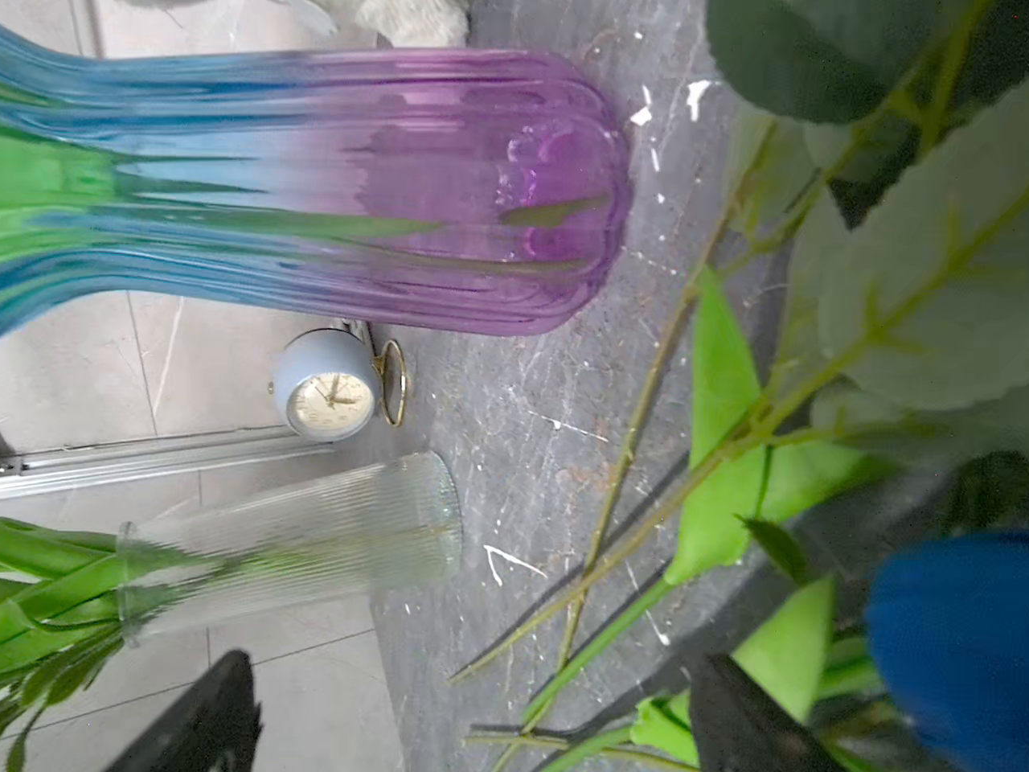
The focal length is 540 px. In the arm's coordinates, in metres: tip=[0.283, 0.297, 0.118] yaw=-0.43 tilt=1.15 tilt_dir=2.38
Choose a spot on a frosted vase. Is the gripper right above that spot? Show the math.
Frosted vase: at (352, 532)
Going straight down, the gripper lands at: (850, 550)
Gap right in the image ≈ -0.251 m
Gap up in the image ≈ -0.086 m, ignoring height (the point only appears above the landing spot because of the viewpoint)
Image right, in the arm's axes = (cos(yaw), sin(yaw)) = (cos(-0.43), sin(-0.43)) = (0.909, -0.417)
Image up, in the arm's axes = (-sin(yaw), cos(yaw)) = (0.417, 0.909)
Move = gap right × image right + gap up × image up = -0.251 × (0.909, -0.417) + (-0.086) × (0.417, 0.909) = (-0.264, 0.026) m
Goal = tip + move = (0.283, 0.297) + (-0.264, 0.026) = (0.019, 0.323) m
Length of the move = √((-0.264)² + 0.026²) = 0.265 m
Lined up (within 0.02 m)? 0.265 ≥ 0.02, so no
